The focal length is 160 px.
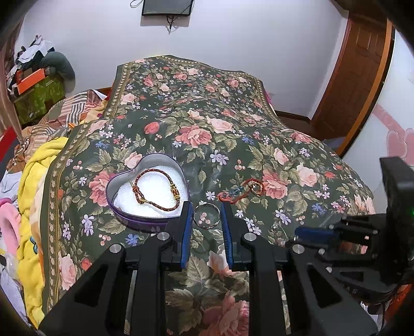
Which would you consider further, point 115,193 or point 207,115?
point 207,115

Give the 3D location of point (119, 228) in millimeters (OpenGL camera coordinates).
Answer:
(-102, -72, -154)

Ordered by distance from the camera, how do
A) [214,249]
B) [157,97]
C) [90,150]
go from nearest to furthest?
1. [214,249]
2. [90,150]
3. [157,97]

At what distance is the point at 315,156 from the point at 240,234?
277mm

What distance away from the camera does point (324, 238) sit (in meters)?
0.131

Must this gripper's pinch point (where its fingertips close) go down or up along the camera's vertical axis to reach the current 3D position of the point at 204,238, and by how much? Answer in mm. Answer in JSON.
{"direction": "down", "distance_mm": 48}

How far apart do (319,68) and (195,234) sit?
2.341 m

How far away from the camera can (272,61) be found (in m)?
1.329

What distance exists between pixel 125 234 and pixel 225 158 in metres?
0.179

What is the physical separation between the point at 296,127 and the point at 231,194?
2005 mm

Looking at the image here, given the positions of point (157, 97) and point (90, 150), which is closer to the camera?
point (90, 150)

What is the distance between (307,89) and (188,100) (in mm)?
2009

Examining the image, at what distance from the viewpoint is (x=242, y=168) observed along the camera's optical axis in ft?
0.825

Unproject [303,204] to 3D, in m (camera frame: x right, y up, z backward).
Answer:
(0.153, -0.060, -0.218)

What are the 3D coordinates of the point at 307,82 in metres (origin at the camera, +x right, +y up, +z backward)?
(1.302, 1.089, -1.562)

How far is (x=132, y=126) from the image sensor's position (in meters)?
0.269

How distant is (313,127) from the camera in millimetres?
1874

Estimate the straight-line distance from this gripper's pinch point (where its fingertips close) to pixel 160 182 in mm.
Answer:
82

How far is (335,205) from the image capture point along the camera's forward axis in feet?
0.600

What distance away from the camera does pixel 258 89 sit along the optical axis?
0.763m

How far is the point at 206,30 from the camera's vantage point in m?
1.023

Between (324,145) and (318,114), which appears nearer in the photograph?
(324,145)

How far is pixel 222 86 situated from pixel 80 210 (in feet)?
2.256

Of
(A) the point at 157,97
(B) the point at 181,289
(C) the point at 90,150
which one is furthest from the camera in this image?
(A) the point at 157,97

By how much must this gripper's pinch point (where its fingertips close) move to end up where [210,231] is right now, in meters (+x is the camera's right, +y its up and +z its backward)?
(0.003, -0.042, -0.048)

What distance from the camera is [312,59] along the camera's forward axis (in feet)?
4.244

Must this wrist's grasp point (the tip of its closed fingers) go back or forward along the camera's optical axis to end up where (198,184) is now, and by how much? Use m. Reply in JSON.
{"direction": "forward", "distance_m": 0.096}
